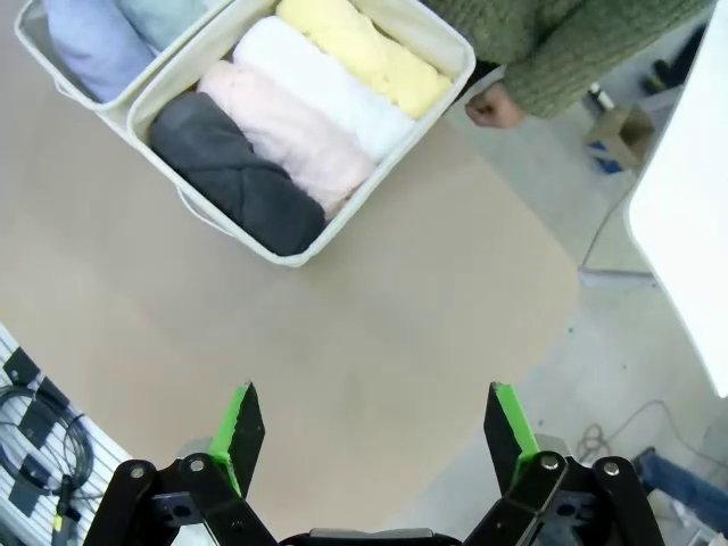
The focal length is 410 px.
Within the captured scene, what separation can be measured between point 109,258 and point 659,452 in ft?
8.625

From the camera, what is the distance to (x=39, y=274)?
1.344ft

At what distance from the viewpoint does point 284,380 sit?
47.9 centimetres

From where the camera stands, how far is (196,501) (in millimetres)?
81

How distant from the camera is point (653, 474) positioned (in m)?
1.677

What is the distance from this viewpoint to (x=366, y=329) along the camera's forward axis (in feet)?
1.617

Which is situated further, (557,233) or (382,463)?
(557,233)

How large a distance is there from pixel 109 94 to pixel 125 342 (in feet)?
0.959

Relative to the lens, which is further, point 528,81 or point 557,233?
point 557,233

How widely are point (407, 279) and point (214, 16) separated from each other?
36.3cm

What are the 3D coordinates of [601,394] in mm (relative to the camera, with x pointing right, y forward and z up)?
(1092, 1646, -515)

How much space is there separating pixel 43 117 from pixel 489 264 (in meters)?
0.631

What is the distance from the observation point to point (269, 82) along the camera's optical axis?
0.390 meters

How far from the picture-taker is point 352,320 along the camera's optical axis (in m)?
0.489

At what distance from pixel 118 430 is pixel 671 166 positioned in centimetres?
99.9

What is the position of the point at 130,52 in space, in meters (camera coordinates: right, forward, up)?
(-0.253, 0.343, 0.247)

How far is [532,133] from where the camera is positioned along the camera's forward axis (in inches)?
60.46

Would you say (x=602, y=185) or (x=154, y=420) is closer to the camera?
(x=154, y=420)

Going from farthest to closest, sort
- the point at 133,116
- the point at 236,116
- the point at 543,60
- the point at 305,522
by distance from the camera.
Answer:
1. the point at 305,522
2. the point at 543,60
3. the point at 236,116
4. the point at 133,116

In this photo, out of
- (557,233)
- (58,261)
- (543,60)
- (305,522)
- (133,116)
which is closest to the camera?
(133,116)

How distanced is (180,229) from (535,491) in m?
0.456

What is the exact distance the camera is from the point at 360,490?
508 millimetres

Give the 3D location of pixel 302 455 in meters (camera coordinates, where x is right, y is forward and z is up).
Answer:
(-0.080, 0.489, -0.220)
